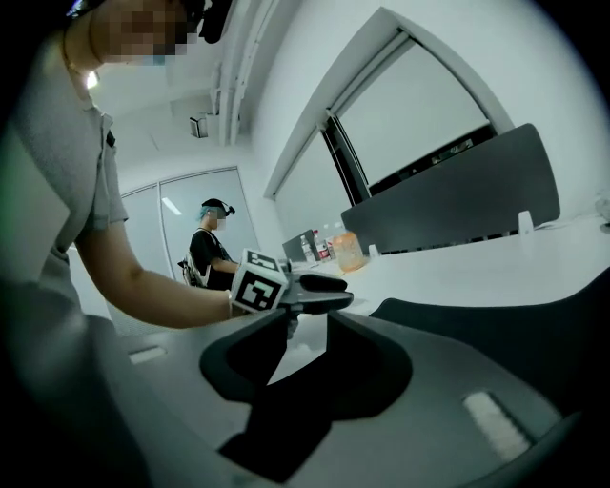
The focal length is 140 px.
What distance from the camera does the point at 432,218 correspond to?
365 mm

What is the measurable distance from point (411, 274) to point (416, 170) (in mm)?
533

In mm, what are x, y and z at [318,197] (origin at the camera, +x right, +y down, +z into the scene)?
(90, -361, 1168)

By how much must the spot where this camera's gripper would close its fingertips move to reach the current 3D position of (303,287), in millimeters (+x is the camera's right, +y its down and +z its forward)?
(-1, 30, 142)

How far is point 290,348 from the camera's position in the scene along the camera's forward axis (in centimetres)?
23.7

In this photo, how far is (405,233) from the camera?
18.16 inches

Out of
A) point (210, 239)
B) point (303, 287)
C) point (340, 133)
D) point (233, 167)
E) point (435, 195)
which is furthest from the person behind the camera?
point (233, 167)

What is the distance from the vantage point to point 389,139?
1.944 feet

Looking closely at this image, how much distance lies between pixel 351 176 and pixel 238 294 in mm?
934

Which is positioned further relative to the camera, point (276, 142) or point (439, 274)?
point (276, 142)

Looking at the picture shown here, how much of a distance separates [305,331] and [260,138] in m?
2.06

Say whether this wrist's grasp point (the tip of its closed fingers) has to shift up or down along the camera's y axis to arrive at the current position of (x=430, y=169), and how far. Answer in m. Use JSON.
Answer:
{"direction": "up", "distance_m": 0.266}

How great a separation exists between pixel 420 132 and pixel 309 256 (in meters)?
1.01

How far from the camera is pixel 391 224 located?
502 millimetres

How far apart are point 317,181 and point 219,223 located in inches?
34.01

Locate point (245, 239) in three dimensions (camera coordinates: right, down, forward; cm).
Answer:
(-82.4, -1.5, 179.8)

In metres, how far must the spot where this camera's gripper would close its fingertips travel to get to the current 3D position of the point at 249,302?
0.10

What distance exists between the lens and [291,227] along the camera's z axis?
1.76m

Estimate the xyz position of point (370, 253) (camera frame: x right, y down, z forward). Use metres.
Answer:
(0.283, 0.056, 0.621)

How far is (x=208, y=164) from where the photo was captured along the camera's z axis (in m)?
1.67

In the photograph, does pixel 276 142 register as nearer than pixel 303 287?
No

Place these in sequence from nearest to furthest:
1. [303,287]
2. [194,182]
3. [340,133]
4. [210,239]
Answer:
[303,287] < [340,133] < [210,239] < [194,182]

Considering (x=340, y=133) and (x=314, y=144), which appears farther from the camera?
(x=314, y=144)

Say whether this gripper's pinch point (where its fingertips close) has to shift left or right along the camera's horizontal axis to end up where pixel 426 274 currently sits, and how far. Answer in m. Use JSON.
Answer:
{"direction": "right", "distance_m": 0.296}

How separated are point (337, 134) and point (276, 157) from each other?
70.2 centimetres

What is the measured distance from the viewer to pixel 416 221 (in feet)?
1.36

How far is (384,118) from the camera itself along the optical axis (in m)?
0.56
